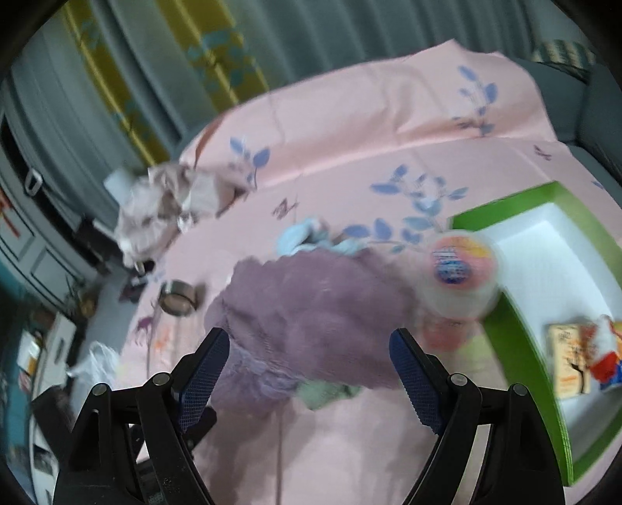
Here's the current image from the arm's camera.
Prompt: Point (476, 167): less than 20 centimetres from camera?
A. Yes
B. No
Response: B. No

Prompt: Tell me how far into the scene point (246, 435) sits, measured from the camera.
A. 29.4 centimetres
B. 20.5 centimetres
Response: B. 20.5 centimetres

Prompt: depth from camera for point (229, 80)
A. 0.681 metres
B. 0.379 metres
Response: A. 0.681 metres

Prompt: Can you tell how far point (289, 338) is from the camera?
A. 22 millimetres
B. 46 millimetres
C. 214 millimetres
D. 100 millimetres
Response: C. 214 millimetres

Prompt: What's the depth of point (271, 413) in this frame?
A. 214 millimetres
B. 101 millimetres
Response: A. 214 millimetres

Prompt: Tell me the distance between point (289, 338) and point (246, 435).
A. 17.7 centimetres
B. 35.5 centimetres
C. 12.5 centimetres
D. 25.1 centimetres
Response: C. 12.5 centimetres

